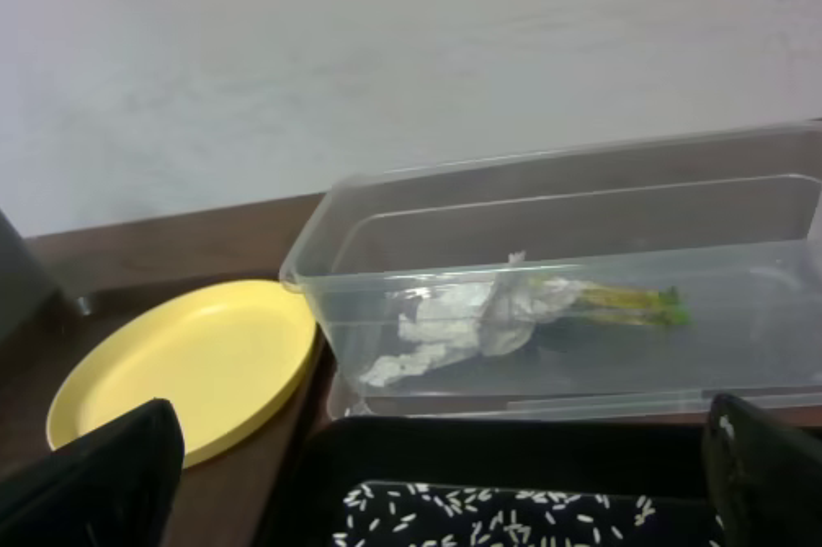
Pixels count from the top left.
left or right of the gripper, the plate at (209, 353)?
Relative to my fingers, the plate at (209, 353) is on my left.
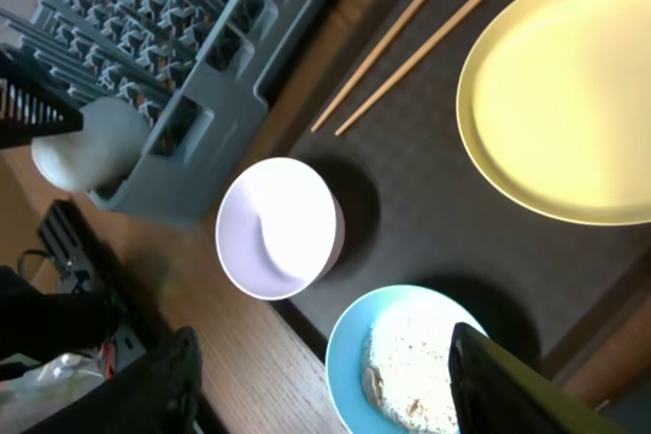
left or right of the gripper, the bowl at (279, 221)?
Relative to my fingers, the bowl at (279, 221) is on my left.
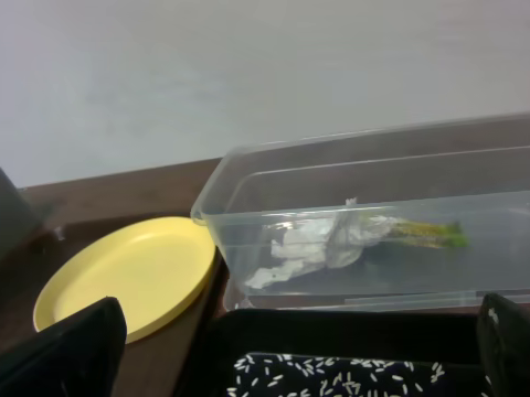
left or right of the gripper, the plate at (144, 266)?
Relative to my fingers, the plate at (144, 266) is on my left.
